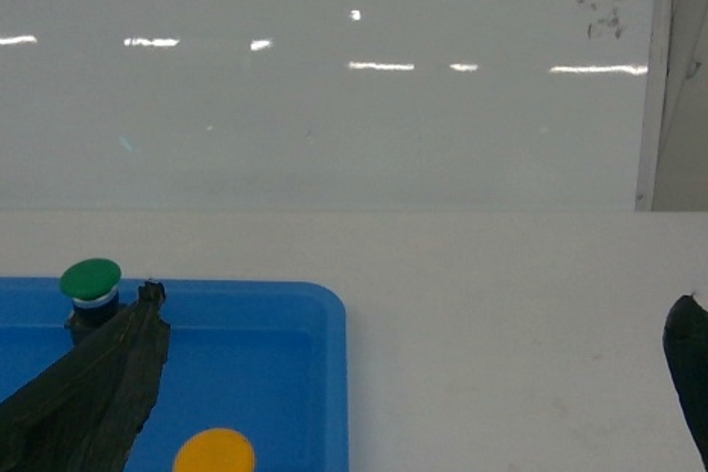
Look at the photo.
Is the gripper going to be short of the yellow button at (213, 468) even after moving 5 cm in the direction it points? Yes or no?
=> yes
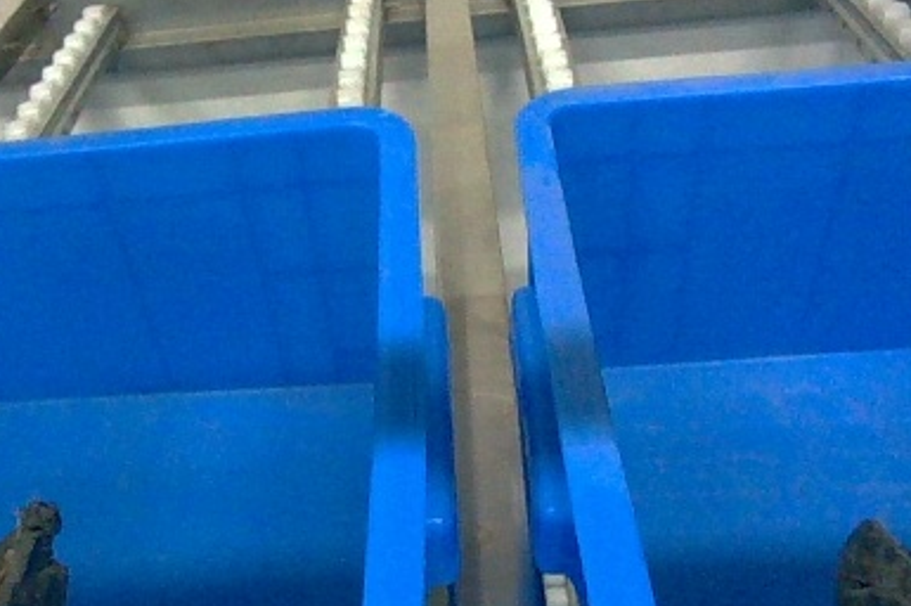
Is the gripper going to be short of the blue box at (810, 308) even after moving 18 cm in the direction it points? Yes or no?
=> yes
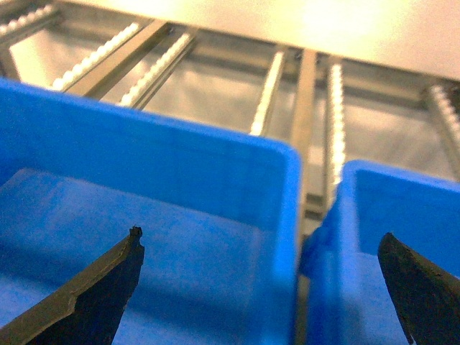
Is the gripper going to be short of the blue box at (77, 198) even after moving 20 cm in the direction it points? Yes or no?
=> yes
